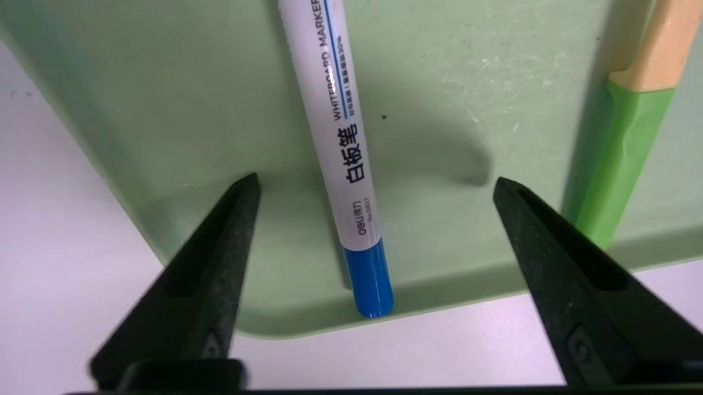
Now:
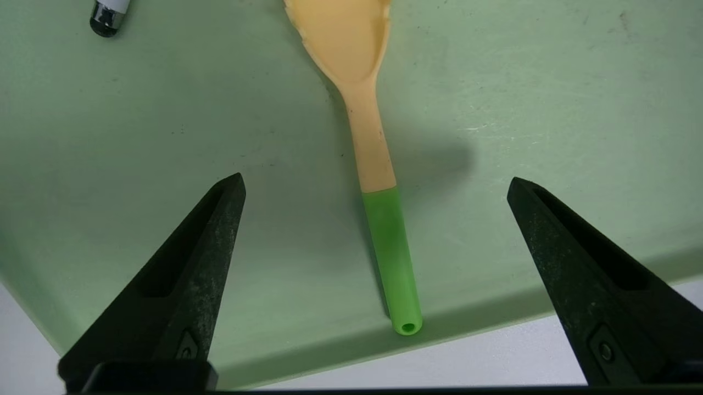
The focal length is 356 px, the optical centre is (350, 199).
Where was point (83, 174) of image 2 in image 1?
[226, 33]
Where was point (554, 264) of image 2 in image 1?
on the gripper
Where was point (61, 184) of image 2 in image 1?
[189, 46]
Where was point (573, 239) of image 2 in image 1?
on the gripper
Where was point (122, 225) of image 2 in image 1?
[269, 117]
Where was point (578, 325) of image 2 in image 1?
on the gripper
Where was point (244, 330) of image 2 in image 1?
[390, 257]
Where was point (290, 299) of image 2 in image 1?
[457, 224]
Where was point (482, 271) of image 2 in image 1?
[676, 202]
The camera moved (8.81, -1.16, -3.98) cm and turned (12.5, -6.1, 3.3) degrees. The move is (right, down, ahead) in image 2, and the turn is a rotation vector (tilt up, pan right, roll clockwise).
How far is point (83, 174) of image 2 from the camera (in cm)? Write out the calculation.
In image 1: (226, 33)
Lens distortion: small
Without the rotation = (226, 33) rotated by (-12.5, 6.1, -3.3) degrees = (268, 129)
Parallax in x = 268 − 83 = 185 px
Pixels from centre = 268 − 350 = -82 px
Depth = (focal length × move right − pixels from centre × move ahead) ÷ parallax = (356 × 8.81 − (-82) × (-3.98)) ÷ 185 = (3136.36 − 326.36) ÷ 185 = 2810 ÷ 185 = 15.2 cm
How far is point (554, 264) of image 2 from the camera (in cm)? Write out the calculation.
In image 1: it moves with the camera, so can't triangulate
Estimated depth ≈ 9.5 cm
